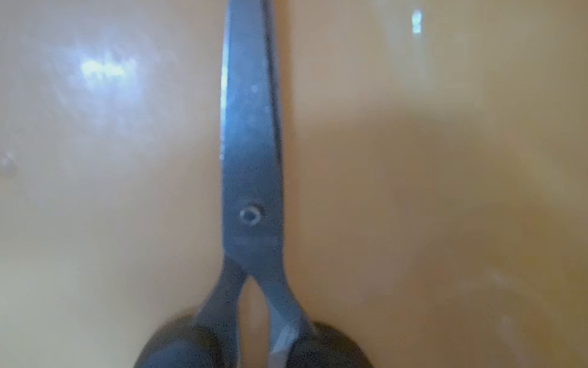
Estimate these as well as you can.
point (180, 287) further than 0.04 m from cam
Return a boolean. true
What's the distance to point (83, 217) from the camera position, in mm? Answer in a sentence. The camera is separated from point (83, 217) by 83 mm.
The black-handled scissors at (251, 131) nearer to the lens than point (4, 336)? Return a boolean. true
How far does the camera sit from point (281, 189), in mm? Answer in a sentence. Relative to the camera, point (281, 189) sits at a depth of 81 mm.
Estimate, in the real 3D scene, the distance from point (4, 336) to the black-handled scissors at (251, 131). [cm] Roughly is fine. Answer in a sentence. The distance of point (4, 336) from the black-handled scissors at (251, 131) is about 8 cm.
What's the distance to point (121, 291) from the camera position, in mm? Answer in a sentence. Relative to the camera, point (121, 291) sits at a depth of 92 mm.
